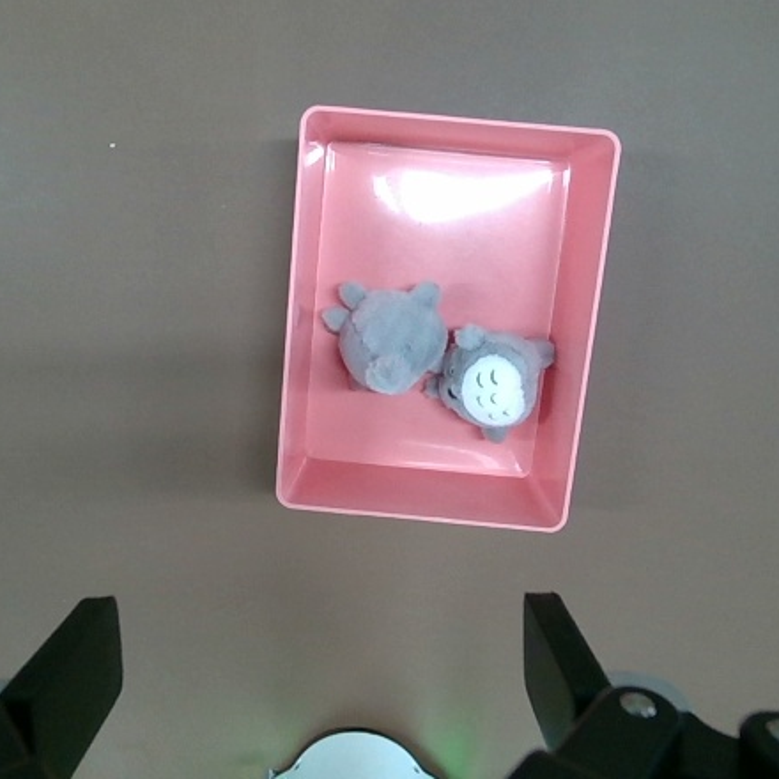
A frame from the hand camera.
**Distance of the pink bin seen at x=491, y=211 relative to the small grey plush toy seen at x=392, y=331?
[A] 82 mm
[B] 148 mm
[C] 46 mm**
B

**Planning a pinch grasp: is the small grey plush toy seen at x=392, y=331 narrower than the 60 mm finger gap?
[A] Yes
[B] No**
B

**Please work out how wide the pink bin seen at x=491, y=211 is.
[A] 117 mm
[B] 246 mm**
B

